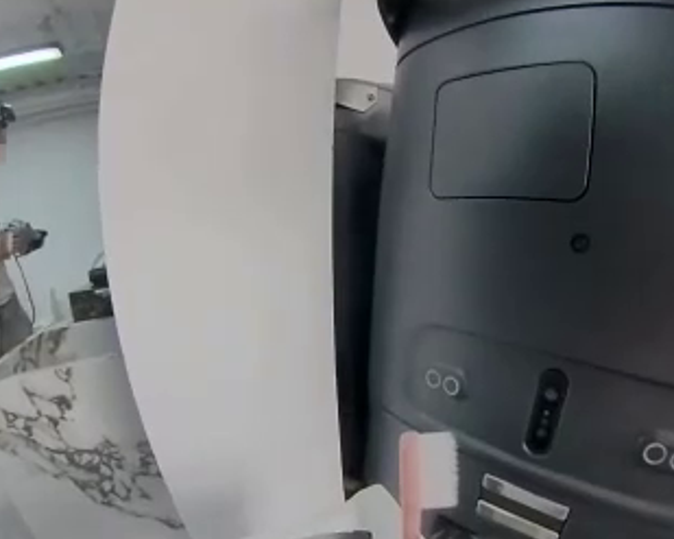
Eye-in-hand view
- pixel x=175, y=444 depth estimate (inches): 13.5
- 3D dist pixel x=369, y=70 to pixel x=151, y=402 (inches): 29.3
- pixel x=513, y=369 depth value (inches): 10.3
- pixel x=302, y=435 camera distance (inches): 16.0
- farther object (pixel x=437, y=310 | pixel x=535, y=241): pixel x=437, y=310
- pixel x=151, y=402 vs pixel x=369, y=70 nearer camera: pixel x=151, y=402
